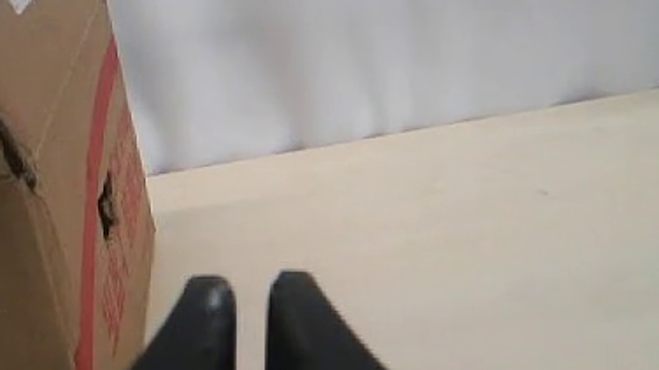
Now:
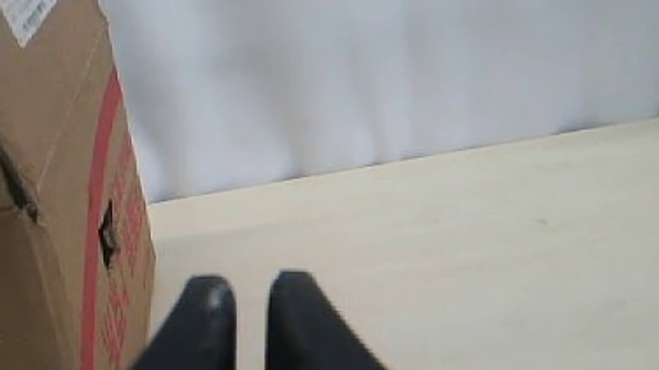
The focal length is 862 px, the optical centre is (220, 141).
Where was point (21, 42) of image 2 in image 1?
[17, 9]
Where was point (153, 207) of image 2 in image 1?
[152, 180]
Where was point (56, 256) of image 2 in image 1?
[55, 226]
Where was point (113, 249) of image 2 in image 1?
[112, 221]
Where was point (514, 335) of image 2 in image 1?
[514, 306]
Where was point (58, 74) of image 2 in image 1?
[56, 43]
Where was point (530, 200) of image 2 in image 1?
[531, 172]
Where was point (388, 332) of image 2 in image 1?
[388, 303]
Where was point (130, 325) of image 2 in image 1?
[129, 297]
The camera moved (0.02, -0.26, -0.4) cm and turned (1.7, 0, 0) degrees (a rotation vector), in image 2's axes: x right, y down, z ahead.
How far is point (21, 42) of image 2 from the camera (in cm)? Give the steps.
Match in image 1: (17, 9)
Lens distortion: small
Corrected for the turn = (17, 9) rotated by (-1.7, 0, 0) degrees = (18, 35)
Shift in y = 35 - 42 = -7 px, too small to triangulate
Estimated depth: about 38.6 cm
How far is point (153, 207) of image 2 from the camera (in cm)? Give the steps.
Match in image 1: (152, 180)
Lens distortion: small
Corrected for the turn = (152, 180) rotated by (-1.7, 0, 0) degrees = (152, 206)
Shift in x = 152 - 153 = -1 px, too small to triangulate
Estimated depth: about 75.8 cm
